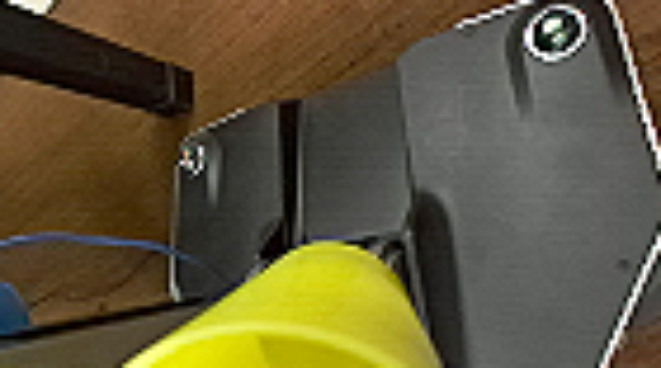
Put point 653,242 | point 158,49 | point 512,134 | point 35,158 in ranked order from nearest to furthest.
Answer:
point 653,242 → point 512,134 → point 158,49 → point 35,158

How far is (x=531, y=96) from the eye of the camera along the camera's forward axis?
0.43m

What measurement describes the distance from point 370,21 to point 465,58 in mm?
332

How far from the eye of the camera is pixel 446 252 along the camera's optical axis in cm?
44.3

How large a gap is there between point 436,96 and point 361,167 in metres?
0.14

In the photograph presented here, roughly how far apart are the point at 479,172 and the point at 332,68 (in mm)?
427

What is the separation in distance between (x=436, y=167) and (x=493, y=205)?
75 millimetres

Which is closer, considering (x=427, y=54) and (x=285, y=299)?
(x=285, y=299)

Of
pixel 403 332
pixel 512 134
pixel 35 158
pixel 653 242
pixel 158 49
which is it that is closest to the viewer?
pixel 403 332

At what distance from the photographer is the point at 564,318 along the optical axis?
378 mm

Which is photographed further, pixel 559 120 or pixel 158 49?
pixel 158 49

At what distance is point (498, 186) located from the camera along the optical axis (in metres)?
0.43

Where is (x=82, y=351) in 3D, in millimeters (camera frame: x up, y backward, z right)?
(-88, -229, -129)

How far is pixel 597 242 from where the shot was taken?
14.77 inches

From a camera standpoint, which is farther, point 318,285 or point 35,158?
point 35,158

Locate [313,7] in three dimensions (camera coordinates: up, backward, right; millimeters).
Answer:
(345, -831, -31)

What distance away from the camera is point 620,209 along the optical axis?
36.9cm

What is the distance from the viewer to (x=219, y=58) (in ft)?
3.22

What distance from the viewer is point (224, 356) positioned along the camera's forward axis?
141 millimetres

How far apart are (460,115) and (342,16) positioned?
1.395 ft

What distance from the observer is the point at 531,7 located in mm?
443

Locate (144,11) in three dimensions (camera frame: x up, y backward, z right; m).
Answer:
(0.431, -1.088, -0.463)

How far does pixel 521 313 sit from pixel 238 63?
0.78 meters
